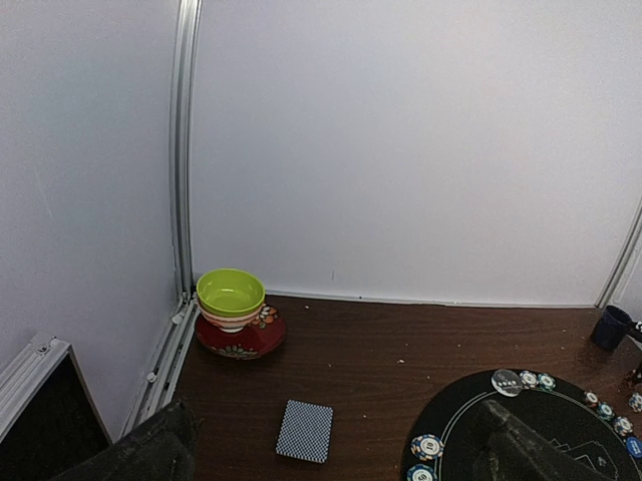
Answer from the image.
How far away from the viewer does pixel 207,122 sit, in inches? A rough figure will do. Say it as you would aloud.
Twenty-one inches.
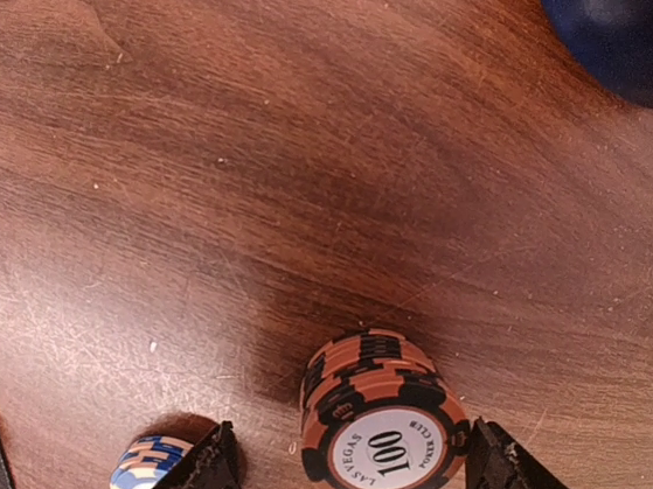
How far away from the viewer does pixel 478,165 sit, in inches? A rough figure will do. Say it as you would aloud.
Four inches.
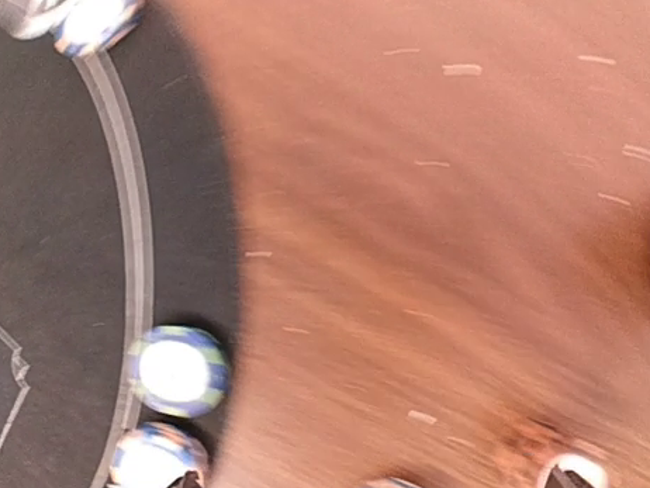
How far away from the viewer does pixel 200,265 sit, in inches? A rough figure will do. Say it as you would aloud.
Eight inches.
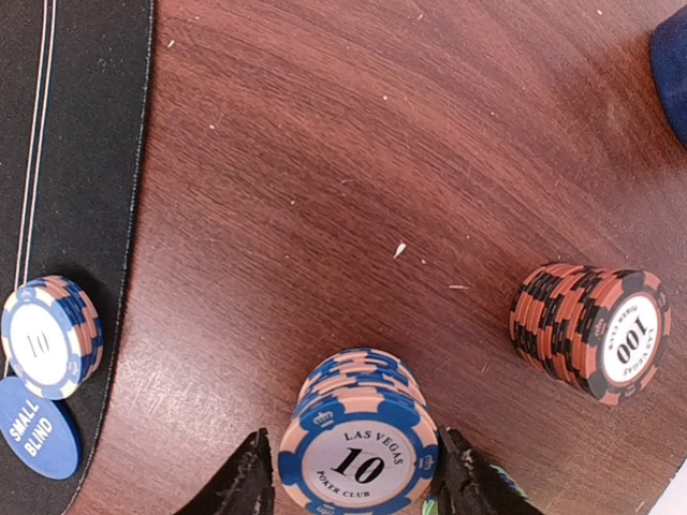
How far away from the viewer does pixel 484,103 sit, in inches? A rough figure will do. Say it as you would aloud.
Four inches.
